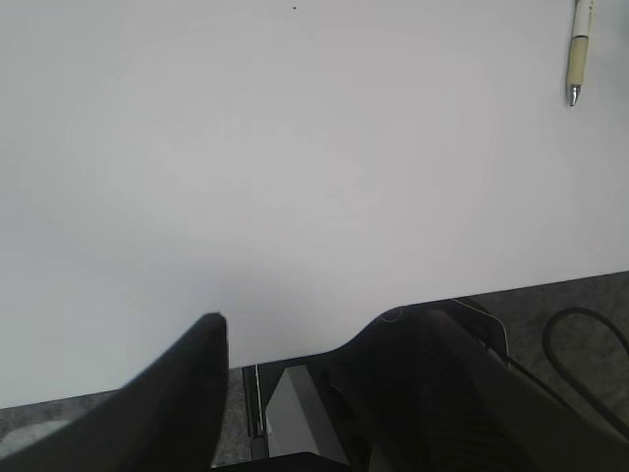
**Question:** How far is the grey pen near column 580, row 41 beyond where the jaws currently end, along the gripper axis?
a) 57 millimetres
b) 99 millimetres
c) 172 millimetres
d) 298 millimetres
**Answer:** d

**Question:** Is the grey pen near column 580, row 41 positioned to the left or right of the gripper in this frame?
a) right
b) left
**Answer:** a

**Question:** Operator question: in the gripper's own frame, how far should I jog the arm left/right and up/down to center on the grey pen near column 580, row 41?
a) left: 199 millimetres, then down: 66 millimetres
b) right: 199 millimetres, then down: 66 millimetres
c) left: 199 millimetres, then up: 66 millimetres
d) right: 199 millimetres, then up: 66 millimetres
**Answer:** d

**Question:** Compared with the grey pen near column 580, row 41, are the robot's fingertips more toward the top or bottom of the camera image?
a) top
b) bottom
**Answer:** b

